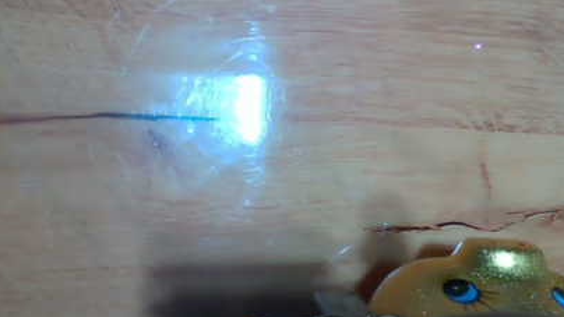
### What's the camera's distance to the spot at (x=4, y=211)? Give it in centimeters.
33.1 cm

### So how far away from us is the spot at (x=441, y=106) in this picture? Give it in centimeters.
36.2 cm

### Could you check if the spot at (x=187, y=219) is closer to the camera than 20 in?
yes

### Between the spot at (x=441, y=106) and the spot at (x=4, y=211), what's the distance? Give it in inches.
9.7 in

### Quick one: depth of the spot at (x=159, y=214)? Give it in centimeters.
34.2 cm

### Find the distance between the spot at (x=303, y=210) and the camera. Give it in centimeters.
35.1 cm

